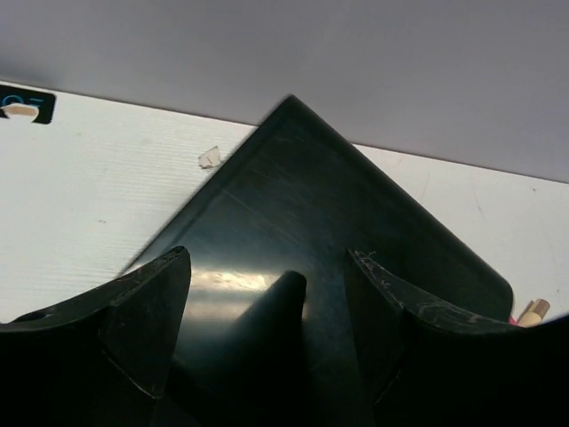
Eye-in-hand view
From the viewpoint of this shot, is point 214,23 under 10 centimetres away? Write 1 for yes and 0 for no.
0
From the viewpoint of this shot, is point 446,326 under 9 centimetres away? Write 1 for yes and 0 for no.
1
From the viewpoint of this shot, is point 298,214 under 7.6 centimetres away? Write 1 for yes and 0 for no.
0
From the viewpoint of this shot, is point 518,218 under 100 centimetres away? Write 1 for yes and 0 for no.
1
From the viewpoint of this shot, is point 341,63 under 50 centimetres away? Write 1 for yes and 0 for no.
1
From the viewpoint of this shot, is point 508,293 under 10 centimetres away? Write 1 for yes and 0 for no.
0
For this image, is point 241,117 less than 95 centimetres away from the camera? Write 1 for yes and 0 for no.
1
